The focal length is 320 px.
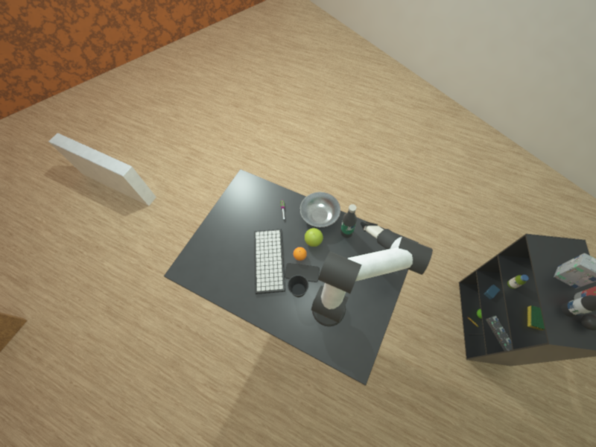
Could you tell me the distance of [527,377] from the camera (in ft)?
6.531

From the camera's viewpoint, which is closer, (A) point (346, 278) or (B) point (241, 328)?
(A) point (346, 278)

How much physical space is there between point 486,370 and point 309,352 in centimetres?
143.3

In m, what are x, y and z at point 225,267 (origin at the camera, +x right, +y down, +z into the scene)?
(-0.329, 0.201, 1.445)

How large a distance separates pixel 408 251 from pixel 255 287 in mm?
655

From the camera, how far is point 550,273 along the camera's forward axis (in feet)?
4.847

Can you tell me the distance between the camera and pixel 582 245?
60.41 inches

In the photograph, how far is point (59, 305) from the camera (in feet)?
7.551

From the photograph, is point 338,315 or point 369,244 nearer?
point 338,315

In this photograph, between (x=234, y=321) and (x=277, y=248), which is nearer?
(x=277, y=248)

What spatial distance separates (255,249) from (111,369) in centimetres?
146.6

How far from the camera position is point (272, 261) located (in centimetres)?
143.2

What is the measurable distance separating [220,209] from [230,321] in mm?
975

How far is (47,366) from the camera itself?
2.111m

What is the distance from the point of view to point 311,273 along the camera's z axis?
141.0 cm

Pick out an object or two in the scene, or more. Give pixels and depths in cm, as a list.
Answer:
- cup [298, 285]: 139.1 cm
- bottle [349, 222]: 136.4 cm
- bowl [319, 209]: 156.4 cm
- keyboard [269, 261]: 143.3 cm

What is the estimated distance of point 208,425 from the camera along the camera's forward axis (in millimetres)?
1929

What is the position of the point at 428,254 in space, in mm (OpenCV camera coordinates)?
(469, 112, 1150)
